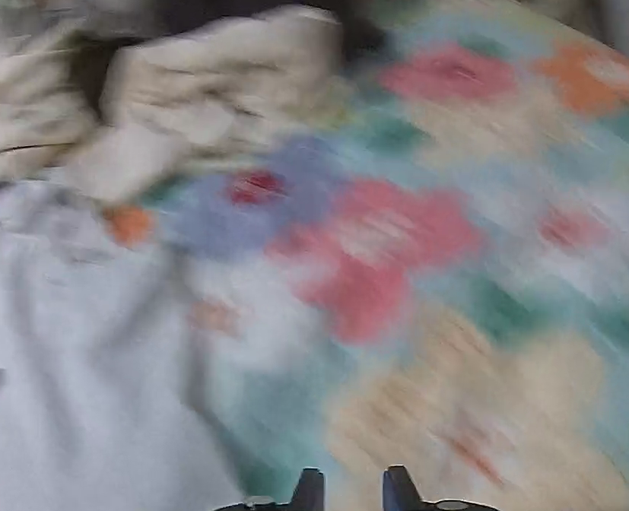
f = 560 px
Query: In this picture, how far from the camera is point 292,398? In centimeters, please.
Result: Approx. 31.1 centimeters
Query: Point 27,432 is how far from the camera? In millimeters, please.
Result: Approx. 333 millimeters
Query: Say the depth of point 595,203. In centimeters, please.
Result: Approx. 38.0 centimeters
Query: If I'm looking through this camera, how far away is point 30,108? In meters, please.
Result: Approx. 0.745 meters
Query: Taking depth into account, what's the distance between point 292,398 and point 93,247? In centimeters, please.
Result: Approx. 28.1 centimeters
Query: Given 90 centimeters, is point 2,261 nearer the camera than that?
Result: Yes
